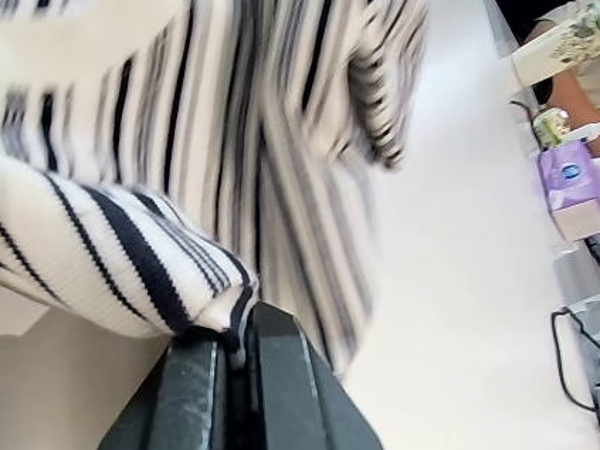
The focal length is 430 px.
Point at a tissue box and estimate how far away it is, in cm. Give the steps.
Position in the image: (573, 185)
Opposite edges: (559, 147), (588, 236)
Size in the image = sqrt((588 - 559)**2 + (236 - 147)**2) = 94 px
Actual size ~ 15.2 cm
Distance from the camera = focal length * actual size / size in the image = 430 * 15.2 / 94 = 69.5 cm
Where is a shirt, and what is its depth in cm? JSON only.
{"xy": [138, 131], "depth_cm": 12.7}
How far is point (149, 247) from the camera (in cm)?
7.4
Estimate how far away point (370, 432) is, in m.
0.062
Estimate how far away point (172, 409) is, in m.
0.062
